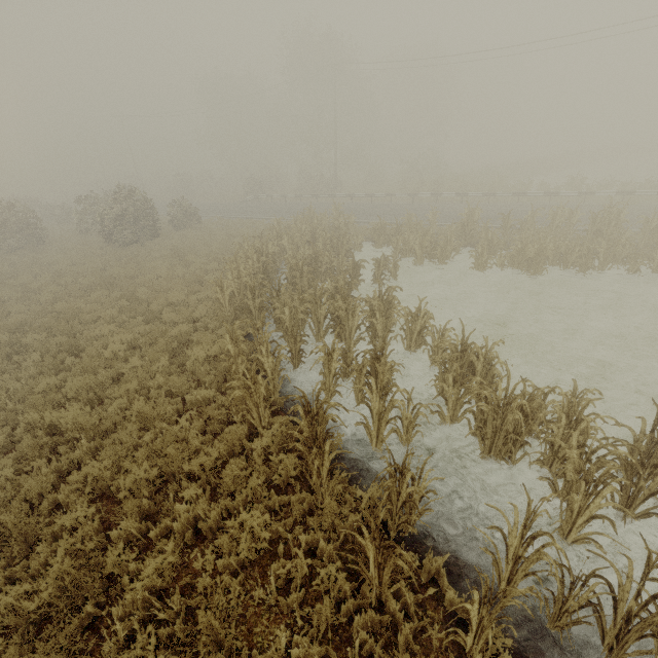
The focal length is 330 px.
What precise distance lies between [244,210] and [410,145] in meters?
31.6

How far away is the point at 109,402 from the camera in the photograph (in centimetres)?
779

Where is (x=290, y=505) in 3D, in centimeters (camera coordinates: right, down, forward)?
(-63, 290, 541)

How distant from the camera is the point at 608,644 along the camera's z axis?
135 inches

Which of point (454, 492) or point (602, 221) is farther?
point (602, 221)

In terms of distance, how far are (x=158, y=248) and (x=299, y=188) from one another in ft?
83.7

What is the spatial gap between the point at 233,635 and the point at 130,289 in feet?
45.9

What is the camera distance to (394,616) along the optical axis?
12.9ft

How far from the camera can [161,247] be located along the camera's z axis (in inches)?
821

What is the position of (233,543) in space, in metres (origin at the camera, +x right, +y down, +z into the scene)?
(-1.33, 3.00, 4.61)

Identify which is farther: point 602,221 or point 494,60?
point 494,60

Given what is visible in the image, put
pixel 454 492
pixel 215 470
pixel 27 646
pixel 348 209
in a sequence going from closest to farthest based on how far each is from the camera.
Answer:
pixel 27 646
pixel 454 492
pixel 215 470
pixel 348 209

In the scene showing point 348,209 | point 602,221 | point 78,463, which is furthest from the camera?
point 348,209

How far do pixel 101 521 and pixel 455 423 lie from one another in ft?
21.7

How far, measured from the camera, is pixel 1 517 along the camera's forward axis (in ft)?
15.8

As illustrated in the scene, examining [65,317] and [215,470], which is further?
[65,317]

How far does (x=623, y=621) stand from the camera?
3.15 m

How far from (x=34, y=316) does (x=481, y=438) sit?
16.0 metres

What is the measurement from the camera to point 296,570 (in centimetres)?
457

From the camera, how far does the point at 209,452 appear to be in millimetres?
6203

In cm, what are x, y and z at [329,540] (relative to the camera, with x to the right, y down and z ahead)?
(1, 313, 487)
